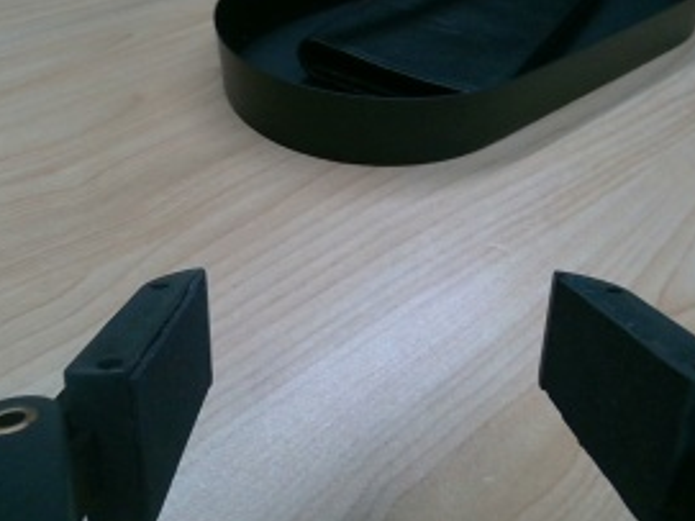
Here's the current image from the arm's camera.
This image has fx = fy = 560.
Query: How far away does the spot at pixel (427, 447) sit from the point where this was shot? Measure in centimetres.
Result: 14.8cm.
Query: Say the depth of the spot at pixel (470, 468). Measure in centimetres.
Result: 14.5cm.
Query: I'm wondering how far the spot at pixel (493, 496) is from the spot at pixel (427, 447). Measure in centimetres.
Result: 2.0cm.
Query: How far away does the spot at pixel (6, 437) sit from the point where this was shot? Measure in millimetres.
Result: 59mm.
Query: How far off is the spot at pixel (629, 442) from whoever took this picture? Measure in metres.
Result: 0.078m.
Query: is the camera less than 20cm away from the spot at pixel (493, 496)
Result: Yep.
